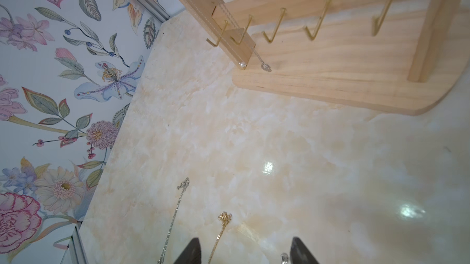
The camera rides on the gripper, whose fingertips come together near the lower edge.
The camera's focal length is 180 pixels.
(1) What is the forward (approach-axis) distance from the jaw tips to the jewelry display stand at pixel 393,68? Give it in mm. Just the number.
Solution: 108
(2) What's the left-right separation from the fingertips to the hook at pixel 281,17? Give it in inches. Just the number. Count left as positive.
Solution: -1.2
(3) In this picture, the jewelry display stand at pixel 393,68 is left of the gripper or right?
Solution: right
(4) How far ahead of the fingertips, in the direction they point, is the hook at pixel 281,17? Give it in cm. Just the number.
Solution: 13.2
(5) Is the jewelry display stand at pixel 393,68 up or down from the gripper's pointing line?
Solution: up
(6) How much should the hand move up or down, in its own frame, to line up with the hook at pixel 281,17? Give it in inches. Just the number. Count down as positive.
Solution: -4.6
